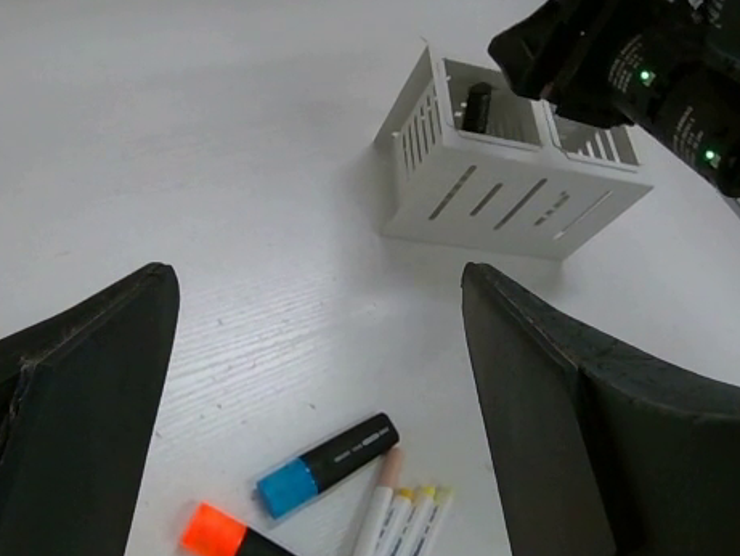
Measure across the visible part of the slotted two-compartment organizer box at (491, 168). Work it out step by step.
True size: about 22.3 cm
Endpoints: (379, 132), (623, 211)
Size in pixels = sqrt((623 - 379)^2 + (211 - 132)^2) = 256 px
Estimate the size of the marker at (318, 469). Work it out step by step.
True size: about 10.2 cm
Endpoints: (264, 503), (392, 424)
Size in pixels = sqrt((392 - 264)^2 + (503 - 424)^2) = 150 px
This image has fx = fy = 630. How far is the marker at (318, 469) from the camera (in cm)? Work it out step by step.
Depth = focal length * true size / size in pixels = 630 * 10.2 / 150 = 42.8 cm
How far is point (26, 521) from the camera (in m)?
0.078
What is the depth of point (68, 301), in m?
0.434
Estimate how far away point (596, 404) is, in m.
0.072
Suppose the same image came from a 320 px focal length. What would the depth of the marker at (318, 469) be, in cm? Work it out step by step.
Depth = focal length * true size / size in pixels = 320 * 10.2 / 150 = 21.8 cm
